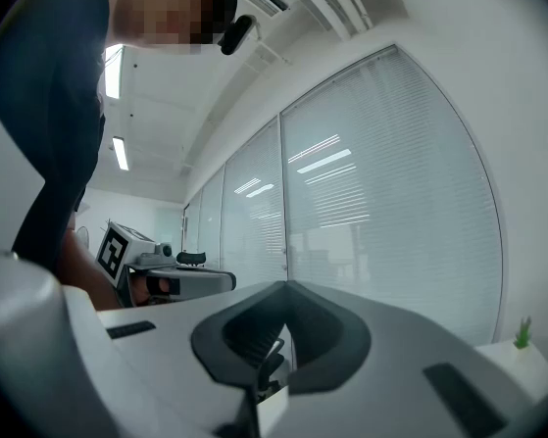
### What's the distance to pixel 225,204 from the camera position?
182 cm

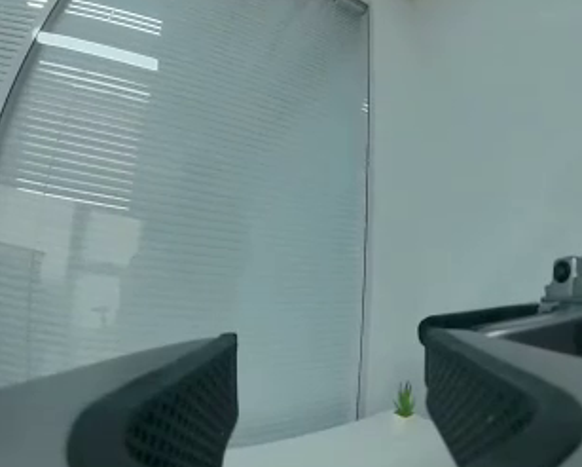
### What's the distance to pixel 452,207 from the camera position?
90 cm

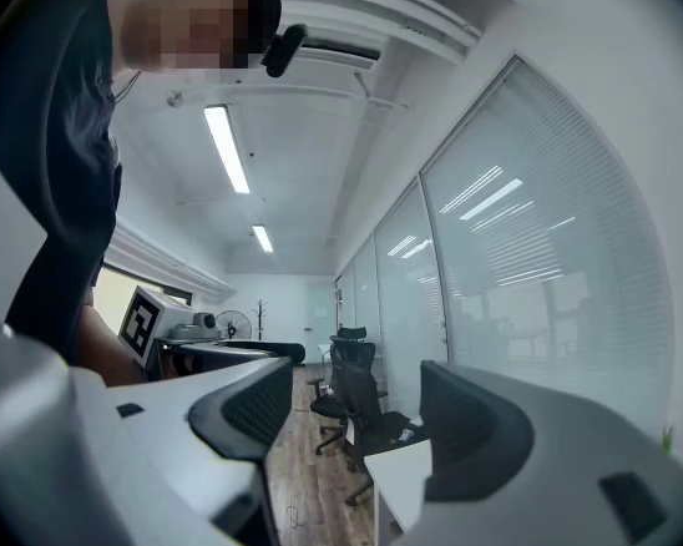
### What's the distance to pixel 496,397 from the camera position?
4 cm

